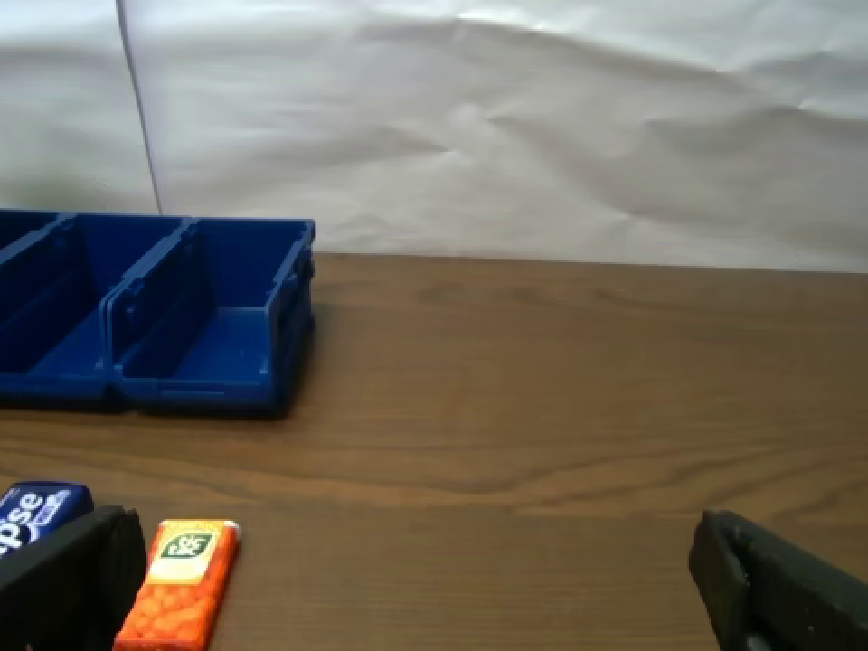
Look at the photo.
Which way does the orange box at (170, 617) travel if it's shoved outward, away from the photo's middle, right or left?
left

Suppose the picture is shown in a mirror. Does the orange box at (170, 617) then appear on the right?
yes

